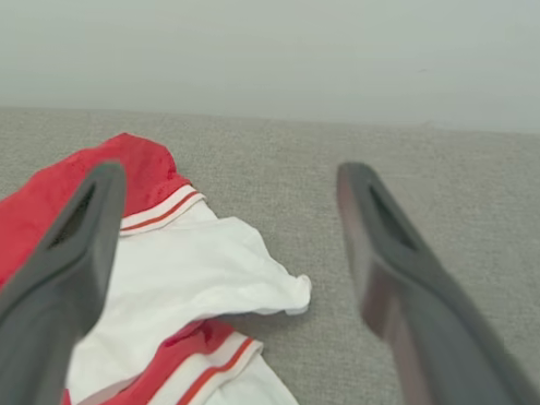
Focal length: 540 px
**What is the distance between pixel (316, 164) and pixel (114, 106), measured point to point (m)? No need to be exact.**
0.34

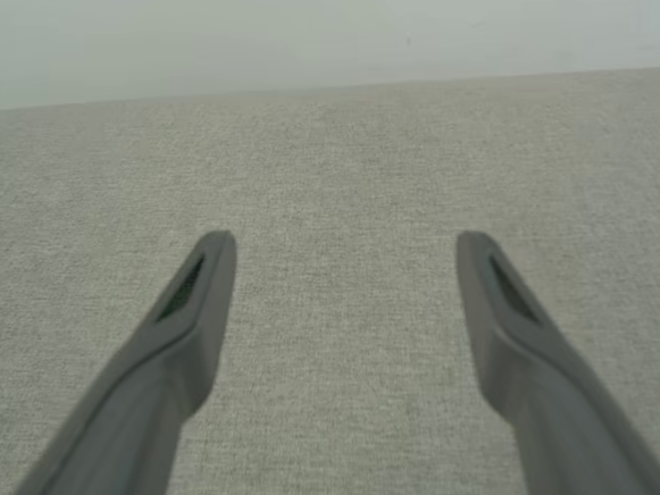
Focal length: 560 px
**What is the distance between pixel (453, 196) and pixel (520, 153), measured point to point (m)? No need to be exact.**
0.06

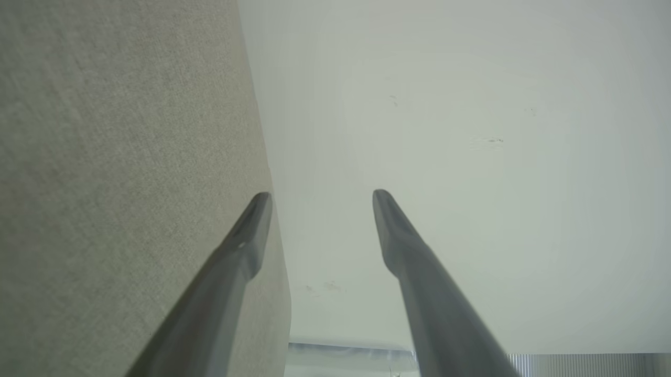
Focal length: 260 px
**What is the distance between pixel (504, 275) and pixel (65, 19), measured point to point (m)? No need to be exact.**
1.04

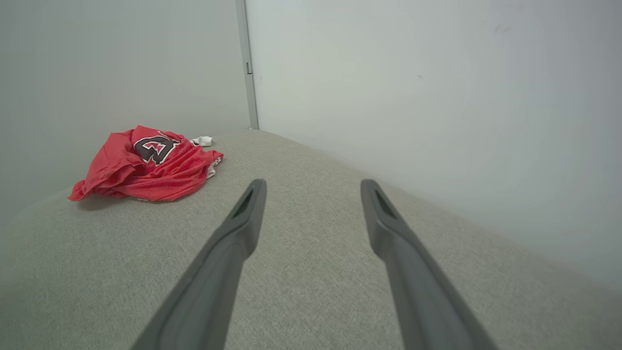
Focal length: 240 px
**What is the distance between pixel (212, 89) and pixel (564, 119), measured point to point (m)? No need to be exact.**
0.81

